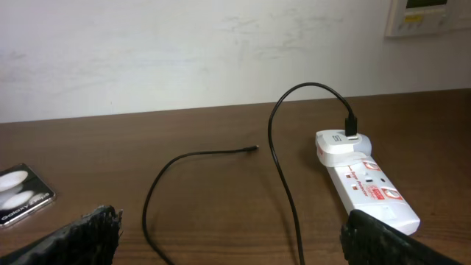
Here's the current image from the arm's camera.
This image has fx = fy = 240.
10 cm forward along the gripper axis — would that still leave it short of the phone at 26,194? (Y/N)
Y
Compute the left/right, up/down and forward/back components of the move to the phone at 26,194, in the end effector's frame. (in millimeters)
left: 331; down: 177; forward: 228
